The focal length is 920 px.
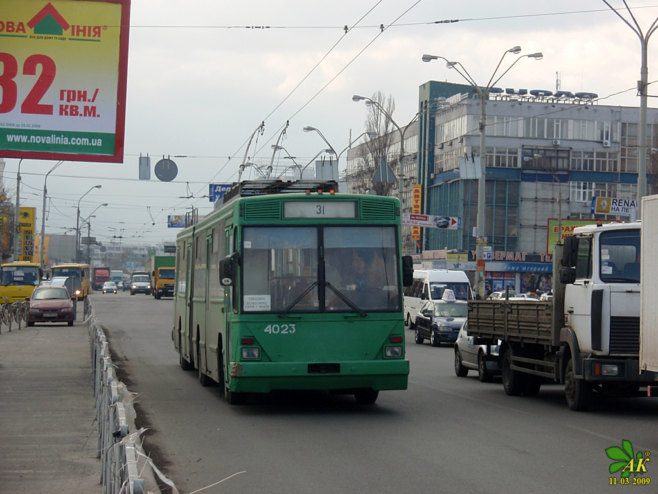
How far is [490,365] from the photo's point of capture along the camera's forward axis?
675 inches

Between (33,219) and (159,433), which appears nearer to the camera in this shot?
(159,433)

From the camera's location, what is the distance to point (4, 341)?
27.0m

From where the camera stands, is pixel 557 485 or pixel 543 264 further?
pixel 543 264

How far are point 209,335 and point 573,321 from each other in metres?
5.51

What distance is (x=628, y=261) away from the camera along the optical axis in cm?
1196

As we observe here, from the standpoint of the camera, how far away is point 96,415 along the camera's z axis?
1056 cm

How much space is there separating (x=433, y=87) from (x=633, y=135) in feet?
53.5

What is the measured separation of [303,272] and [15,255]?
4979cm

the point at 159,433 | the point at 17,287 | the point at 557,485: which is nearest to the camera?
the point at 557,485

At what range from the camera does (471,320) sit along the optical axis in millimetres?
16609

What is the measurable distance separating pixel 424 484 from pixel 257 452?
218cm

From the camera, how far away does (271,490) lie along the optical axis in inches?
286

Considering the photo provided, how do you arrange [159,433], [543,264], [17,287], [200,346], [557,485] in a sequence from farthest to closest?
[543,264] → [17,287] → [200,346] → [159,433] → [557,485]

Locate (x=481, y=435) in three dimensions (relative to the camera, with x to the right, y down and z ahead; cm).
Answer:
(168, 208, 1014)

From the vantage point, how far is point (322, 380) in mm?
11633

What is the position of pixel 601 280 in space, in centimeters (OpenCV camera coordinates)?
(353, 44, 1191)

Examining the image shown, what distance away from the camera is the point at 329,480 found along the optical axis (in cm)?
765

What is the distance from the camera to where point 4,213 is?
63094 mm

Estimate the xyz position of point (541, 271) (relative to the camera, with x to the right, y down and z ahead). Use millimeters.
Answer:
(15805, 1841, 68500)

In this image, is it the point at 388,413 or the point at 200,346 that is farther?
the point at 200,346

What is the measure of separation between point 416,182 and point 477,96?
10.9m

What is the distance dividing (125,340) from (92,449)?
19.2 metres
